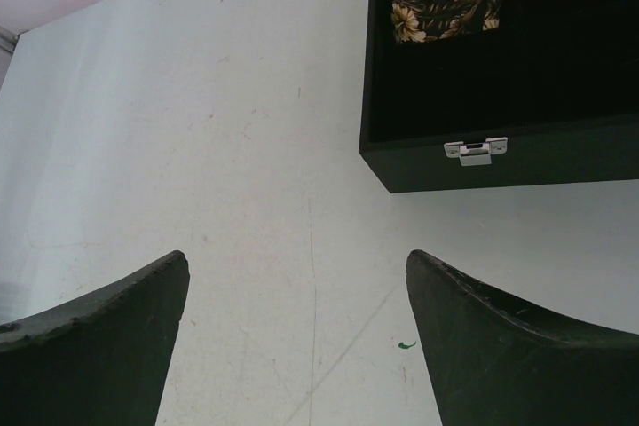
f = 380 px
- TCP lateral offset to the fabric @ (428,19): Right: 8.5 cm
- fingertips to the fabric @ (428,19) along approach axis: 17.0 cm
